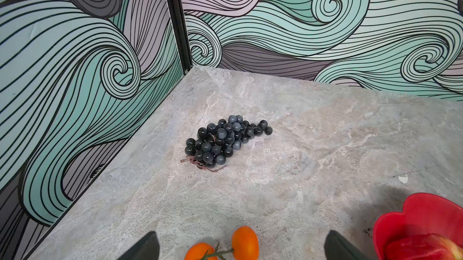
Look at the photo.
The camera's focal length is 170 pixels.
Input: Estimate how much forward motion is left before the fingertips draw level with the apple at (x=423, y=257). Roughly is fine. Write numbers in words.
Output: Five centimetres.
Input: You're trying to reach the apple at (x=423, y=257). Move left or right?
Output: Right.
